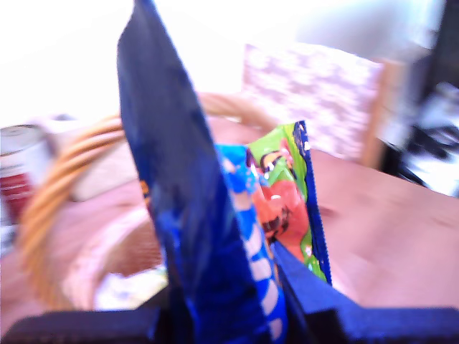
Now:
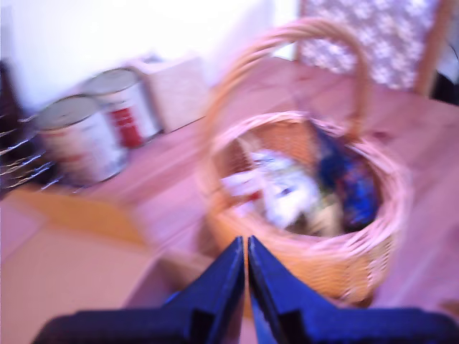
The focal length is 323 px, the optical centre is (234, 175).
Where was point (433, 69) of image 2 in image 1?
[377, 139]
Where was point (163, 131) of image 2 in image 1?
[73, 200]
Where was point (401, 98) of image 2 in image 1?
[346, 169]
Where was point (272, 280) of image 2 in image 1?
on the gripper
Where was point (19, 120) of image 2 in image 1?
out of view
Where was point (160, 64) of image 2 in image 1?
[68, 124]
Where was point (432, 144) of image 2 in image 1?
[381, 225]
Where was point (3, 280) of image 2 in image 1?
out of view
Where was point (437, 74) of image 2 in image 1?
[382, 144]
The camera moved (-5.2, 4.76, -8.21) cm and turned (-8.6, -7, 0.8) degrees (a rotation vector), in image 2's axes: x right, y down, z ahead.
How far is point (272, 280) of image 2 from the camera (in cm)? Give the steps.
Match in image 1: it moves with the camera, so can't triangulate
Depth ≈ 9.3 cm
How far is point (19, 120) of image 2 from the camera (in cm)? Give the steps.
Match in image 1: out of view, so can't triangulate
Depth ≈ 46.1 cm
